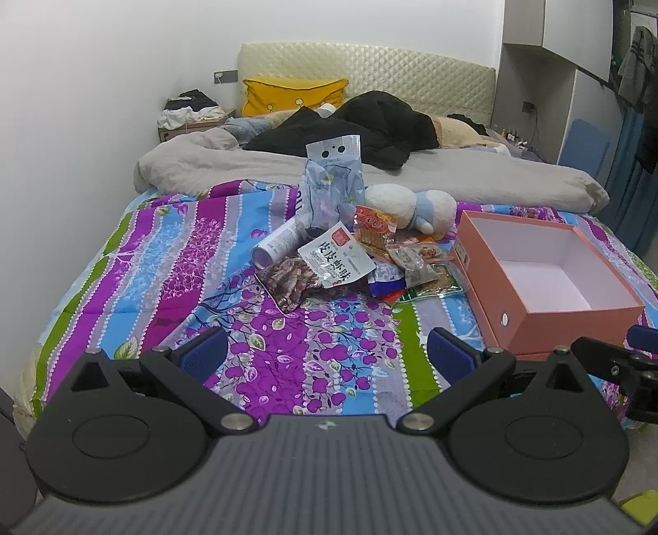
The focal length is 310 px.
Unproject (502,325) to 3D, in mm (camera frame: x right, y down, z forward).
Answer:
(256, 98, 394)

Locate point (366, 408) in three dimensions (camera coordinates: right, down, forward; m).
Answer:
(0.047, 0.187, 0.350)

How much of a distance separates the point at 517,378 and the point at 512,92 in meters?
2.496

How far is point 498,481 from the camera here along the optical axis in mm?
38

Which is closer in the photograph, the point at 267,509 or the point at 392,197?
the point at 267,509

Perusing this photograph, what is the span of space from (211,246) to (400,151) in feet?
2.385

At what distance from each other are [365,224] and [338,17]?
1.784 metres

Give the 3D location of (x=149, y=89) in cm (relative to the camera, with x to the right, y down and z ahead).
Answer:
(-101.7, -96.2, 133.6)

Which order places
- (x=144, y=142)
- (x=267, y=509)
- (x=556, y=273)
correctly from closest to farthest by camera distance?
(x=267, y=509), (x=556, y=273), (x=144, y=142)

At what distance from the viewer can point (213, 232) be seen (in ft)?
2.175

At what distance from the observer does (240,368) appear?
38.3cm

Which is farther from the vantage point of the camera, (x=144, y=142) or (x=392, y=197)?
(x=144, y=142)

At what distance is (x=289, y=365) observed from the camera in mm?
408

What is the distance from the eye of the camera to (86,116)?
0.857 metres

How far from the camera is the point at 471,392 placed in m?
0.070

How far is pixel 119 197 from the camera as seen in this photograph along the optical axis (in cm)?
123.4

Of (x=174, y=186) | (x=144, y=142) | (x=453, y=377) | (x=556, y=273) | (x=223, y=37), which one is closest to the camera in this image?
(x=453, y=377)

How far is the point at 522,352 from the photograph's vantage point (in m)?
0.375

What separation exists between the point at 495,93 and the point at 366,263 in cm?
208.7

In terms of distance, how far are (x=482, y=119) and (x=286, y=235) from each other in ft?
6.586

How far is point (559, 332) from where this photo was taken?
1.150 ft

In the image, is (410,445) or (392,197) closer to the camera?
(410,445)

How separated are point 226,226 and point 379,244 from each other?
1.141 ft
